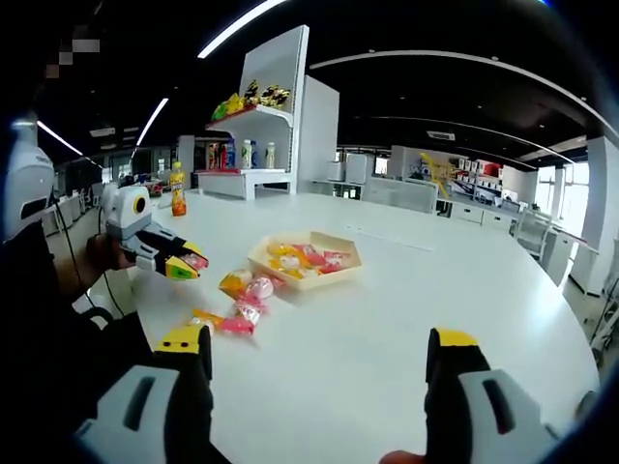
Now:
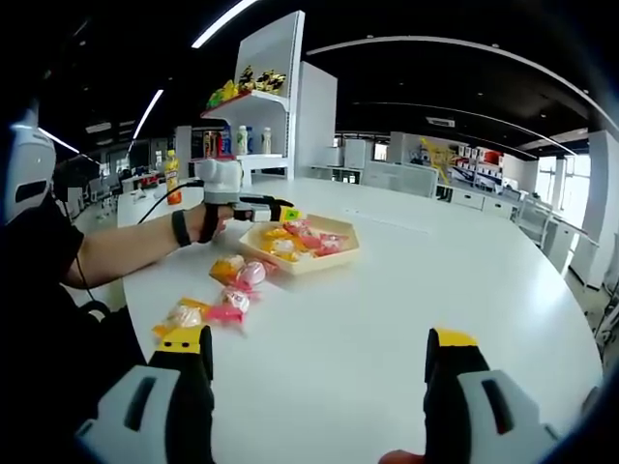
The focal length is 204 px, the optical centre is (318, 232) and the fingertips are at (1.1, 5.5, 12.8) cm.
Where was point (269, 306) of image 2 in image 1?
[278, 321]
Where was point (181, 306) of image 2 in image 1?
[194, 317]
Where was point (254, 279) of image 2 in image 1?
[263, 294]
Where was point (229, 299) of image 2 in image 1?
[241, 312]
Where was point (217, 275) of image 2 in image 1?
[227, 290]
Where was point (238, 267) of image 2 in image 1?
[247, 282]
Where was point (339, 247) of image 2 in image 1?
[343, 265]
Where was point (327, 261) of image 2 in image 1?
[331, 278]
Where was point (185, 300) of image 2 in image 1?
[197, 311]
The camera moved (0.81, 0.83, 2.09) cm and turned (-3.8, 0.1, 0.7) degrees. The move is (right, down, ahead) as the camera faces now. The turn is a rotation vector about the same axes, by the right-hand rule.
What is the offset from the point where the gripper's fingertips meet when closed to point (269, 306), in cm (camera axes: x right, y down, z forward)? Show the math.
Same point in image 1: (278, 321)
Lens distortion: small
With the camera's turn undone = (278, 321) rotated by (3.8, -0.1, -0.7) degrees = (280, 306)
Shift in x = 280 - 269 = 11 px
Pixels from centre = 280 - 318 = -38 px
Depth = (focal length * move right - pixels from centre * move ahead) / shift = (204 * 0.81 - (-38) * 2.09) / 11 = (165.24 - (-79.42)) / 11 = 244.66 / 11 = 22.2 cm
Right of the camera ~ -5.7 cm
Down from the camera ~ 8.7 cm
Offset = (right, down, depth) - fingertips = (-5.7, 8.7, 22.2) - (1.1, 5.5, 12.8) = (-6.8, 3.2, 9.4) cm
Between the fingers? no
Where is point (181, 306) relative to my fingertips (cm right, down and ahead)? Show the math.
Same point in image 1: (194, 317)
Lens distortion: too large to triangulate
Depth by eye ~ 18.0 cm
Right of the camera ~ -15.4 cm
Down from the camera ~ 8.3 cm
Offset = (right, down, depth) - fingertips = (-15.4, 8.3, 18.0) - (1.1, 5.5, 12.8) = (-16.5, 2.8, 5.2) cm
Between the fingers? no
